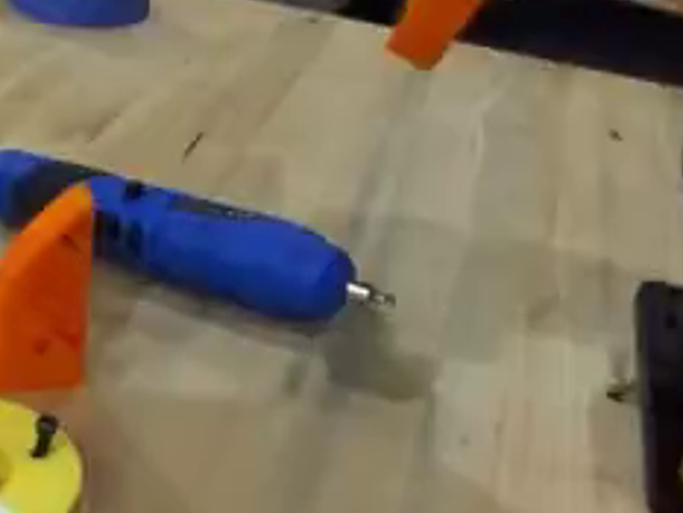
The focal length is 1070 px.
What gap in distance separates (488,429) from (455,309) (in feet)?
0.333

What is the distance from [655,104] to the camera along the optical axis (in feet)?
3.014

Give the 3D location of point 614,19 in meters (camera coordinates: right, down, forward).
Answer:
(0.447, -0.391, 1.920)

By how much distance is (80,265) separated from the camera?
423 millimetres

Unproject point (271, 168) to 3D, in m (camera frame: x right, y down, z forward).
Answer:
(-0.045, -0.055, 0.683)

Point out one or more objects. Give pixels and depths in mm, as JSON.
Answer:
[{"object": "wedge", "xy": [45, 279], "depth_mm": 416}, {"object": "small dark screw", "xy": [45, 435], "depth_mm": 380}]

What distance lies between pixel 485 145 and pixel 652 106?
0.668 feet

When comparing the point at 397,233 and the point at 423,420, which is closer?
the point at 423,420

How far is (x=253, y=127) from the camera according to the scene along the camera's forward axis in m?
0.735

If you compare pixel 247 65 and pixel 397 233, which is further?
pixel 247 65

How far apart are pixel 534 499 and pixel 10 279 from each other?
23.0 centimetres

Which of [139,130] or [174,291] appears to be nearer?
[174,291]

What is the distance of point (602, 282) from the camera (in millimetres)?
625

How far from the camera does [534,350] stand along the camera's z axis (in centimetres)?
54.7

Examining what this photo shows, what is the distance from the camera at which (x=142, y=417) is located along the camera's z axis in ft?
1.440

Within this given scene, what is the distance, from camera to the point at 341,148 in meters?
0.730

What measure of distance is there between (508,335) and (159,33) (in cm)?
44.6

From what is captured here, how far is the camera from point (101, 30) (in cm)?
85.1
